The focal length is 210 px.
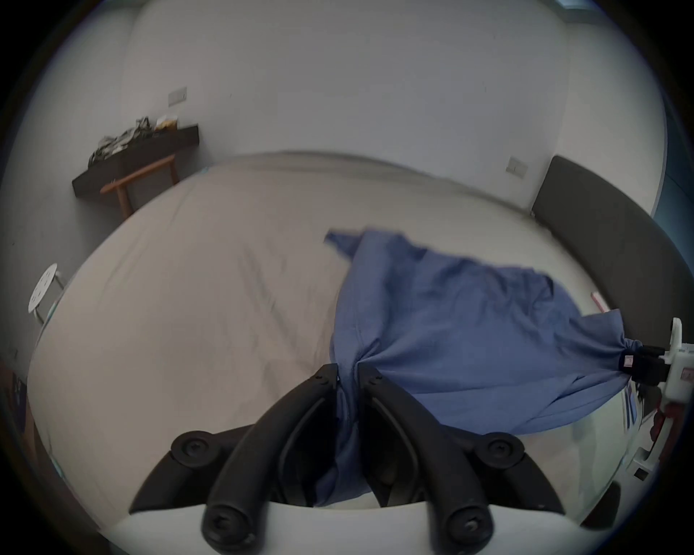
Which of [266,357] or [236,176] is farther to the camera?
[236,176]

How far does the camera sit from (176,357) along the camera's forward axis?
18.6cm

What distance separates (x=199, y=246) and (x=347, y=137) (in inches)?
36.16

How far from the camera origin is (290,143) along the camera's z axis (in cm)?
93.1

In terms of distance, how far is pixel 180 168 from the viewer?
0.99 meters

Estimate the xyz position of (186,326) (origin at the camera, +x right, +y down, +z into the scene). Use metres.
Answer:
(-0.220, 0.066, 0.219)

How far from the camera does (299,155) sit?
930 millimetres

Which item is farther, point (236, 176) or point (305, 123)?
point (305, 123)

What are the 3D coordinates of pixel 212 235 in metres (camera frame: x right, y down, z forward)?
(-0.287, -0.092, 0.371)

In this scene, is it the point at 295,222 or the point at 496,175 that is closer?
the point at 295,222

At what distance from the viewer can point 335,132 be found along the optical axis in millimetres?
885

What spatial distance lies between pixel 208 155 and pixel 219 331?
1.33 metres

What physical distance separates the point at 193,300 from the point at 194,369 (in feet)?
0.37

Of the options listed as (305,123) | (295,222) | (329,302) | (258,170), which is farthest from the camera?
(305,123)

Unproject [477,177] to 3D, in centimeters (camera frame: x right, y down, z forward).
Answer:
(76.3, -59.1, 95.5)

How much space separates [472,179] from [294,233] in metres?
1.12

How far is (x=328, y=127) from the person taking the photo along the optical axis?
2.845 ft

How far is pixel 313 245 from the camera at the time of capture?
0.38m

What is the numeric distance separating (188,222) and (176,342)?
1.134 feet

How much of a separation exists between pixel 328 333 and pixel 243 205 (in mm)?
429

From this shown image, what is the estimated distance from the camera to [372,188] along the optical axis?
652mm

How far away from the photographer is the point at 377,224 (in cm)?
46.8

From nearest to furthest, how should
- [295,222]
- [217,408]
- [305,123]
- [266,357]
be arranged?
[217,408] → [266,357] → [295,222] → [305,123]
